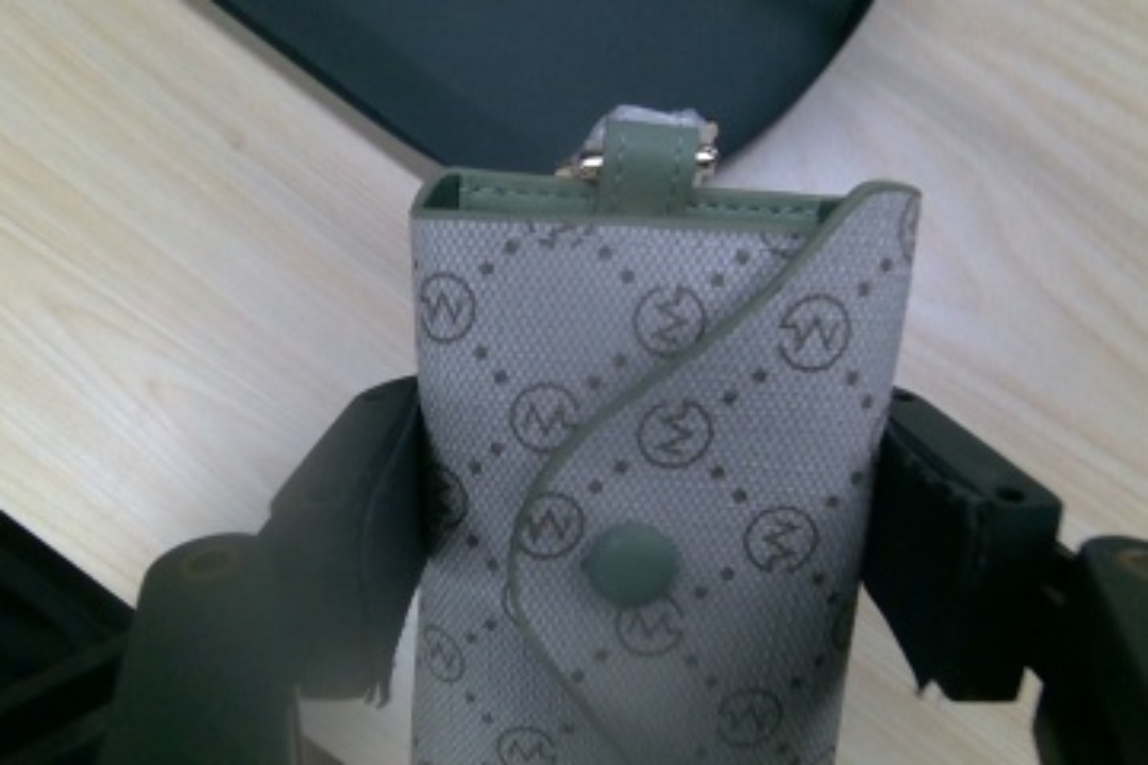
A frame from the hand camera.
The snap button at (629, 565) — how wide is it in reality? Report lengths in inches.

Approximately 0.4 in.

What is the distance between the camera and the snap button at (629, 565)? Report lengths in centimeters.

Looks like 8.0 cm.

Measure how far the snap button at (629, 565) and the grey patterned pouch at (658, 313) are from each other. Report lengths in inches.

About 1.1 in apart.

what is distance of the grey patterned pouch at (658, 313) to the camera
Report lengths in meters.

0.076 m.

